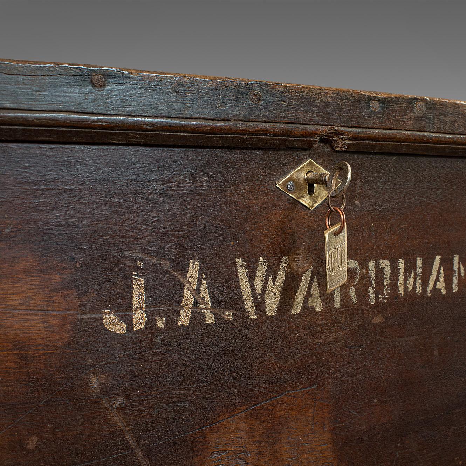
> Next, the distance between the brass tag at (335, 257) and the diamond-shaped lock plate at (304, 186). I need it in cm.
6.2 centimeters
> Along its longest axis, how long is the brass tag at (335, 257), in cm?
4.9 centimeters
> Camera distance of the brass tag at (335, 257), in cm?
58.9 centimeters
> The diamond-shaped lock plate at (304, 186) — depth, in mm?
606 millimeters
